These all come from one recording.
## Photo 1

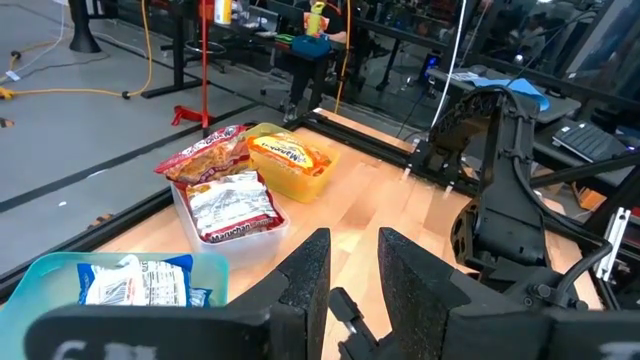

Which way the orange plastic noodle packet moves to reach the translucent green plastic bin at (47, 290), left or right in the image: left.
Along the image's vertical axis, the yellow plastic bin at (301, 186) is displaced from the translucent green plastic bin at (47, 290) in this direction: up.
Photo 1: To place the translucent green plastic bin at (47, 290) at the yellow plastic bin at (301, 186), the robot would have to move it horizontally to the right in the image.
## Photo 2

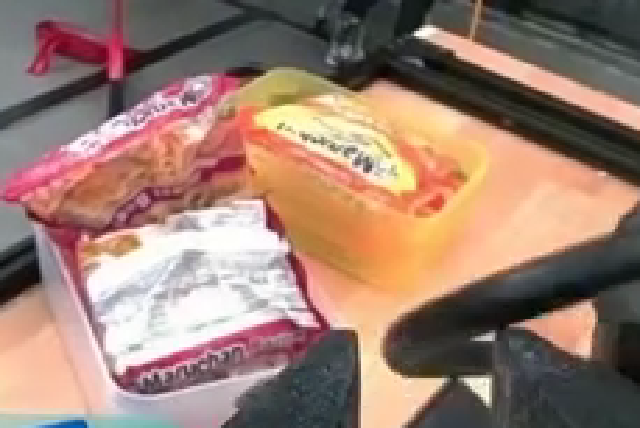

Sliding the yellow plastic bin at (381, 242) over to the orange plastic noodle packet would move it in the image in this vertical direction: up.
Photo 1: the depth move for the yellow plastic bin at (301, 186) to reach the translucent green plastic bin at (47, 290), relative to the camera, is closer
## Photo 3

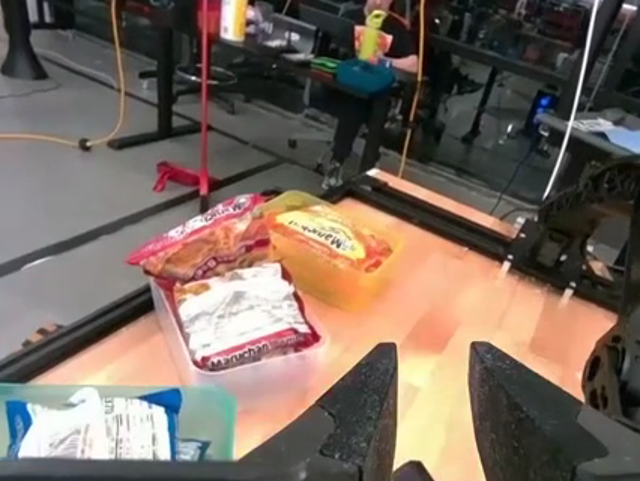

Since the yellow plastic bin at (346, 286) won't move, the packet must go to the right in the image to meet it.
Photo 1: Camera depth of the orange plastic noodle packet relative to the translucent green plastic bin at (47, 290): farther.
